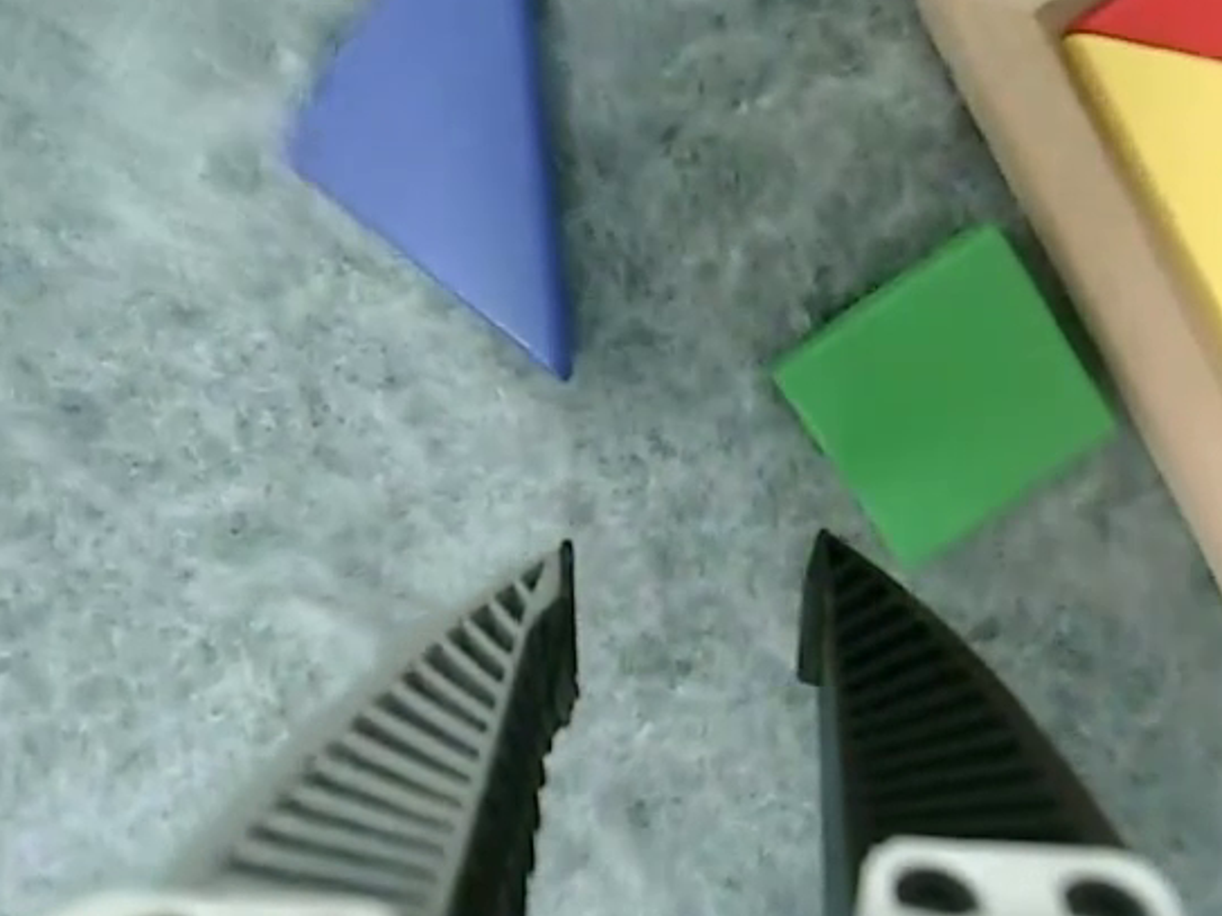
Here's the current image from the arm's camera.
lens-to-blue triangle at (x=451, y=120) distance ... 5 inches
range to the green square at (x=944, y=392) ... 6 inches
